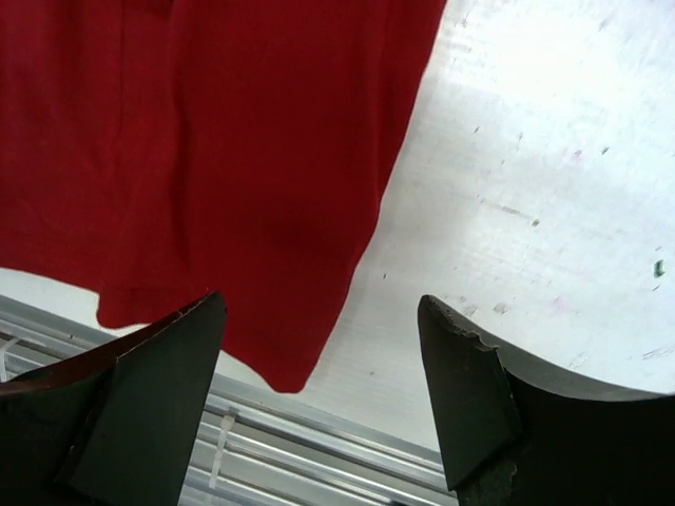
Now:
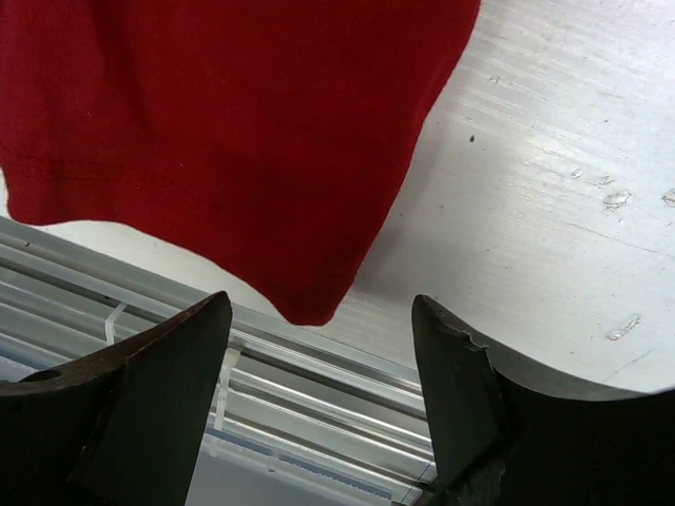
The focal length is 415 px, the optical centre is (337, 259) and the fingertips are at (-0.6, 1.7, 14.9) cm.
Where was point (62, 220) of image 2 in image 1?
[127, 324]
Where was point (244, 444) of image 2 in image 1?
[233, 499]
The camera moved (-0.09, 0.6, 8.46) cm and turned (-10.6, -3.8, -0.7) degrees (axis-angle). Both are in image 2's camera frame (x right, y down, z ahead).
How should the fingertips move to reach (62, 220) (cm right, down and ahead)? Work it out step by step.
In image 1: (127, 324)
Lens distortion: small
With the camera's turn undone = (127, 324) rotated by (10.6, 3.8, 0.7) degrees = (162, 244)
Parallax in x = 162 - 62 = 100 px
Pixels from centre = 162 - 337 = -175 px
Depth = (focal length × move right - pixels from centre × move ahead) / parallax = (415 × (-0.09) - (-175) × 8.46) / 100 = (-37.35 - (-1480.5)) / 100 = 1443.15 / 100 = 14.4 cm
Right of the camera ≈ -9.7 cm
Down from the camera ≈ -1.4 cm
From the fingertips = (right, down, depth) - fingertips = (-9.7, -1.4, 14.4) - (-0.6, 1.7, 14.9) = (-9.1, -3.1, -0.5) cm
Between the fingers? no
